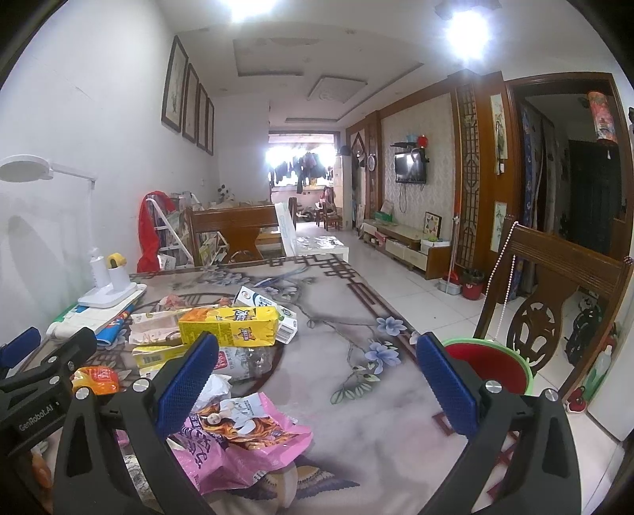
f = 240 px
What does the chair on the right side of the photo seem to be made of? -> It seems to be made of dark brown wood.
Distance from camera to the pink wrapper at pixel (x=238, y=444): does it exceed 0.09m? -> yep
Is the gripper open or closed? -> The gripper is open, with its blue-padded jaws spread apart.
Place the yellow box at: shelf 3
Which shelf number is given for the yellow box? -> Shelf 3
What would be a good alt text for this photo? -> A gripper with blue pads reaches over a patterned table scattered with snack packages in a long, bright living room.
